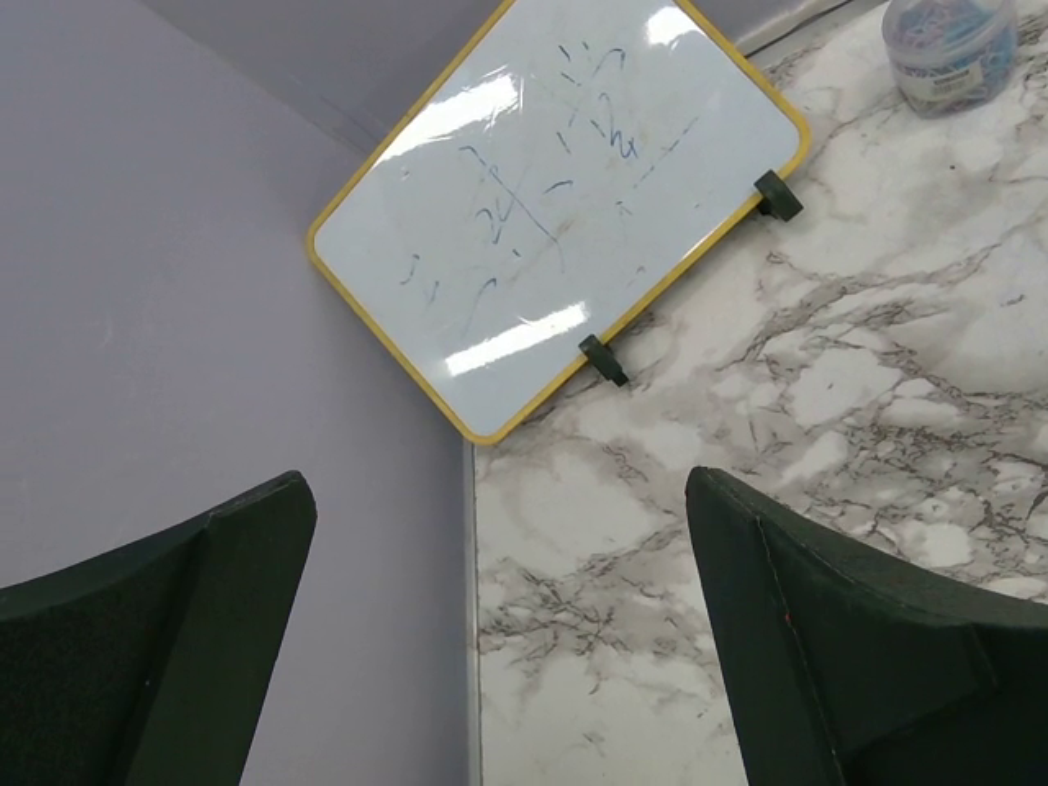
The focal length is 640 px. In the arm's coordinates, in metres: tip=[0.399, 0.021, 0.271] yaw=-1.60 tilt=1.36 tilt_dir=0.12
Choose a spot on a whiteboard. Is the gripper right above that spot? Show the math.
Whiteboard: pixel (595, 140)
Where the gripper would land: (792, 601)
Offset right in the picture ≈ -0.050 m
Offset up in the picture ≈ 0.285 m
Picture right, in the arm's axes = (cos(yaw), sin(yaw)) = (cos(-1.60), sin(-1.60)) = (-0.029, -1.000)
Picture up, in the arm's axes = (-sin(yaw), cos(yaw)) = (1.000, -0.029)
Move = offset right * picture right + offset up * picture up = -0.050 * (-0.029, -1.000) + 0.285 * (1.000, -0.029) = (0.286, 0.042) m
New position = tip + move = (0.399, 0.021) + (0.286, 0.042) = (0.685, 0.063) m
Distance to move = sqrt(0.286^2 + 0.042^2) = 0.289 m
Lined up (within 0.02 m)? 0.289 >= 0.02, so no
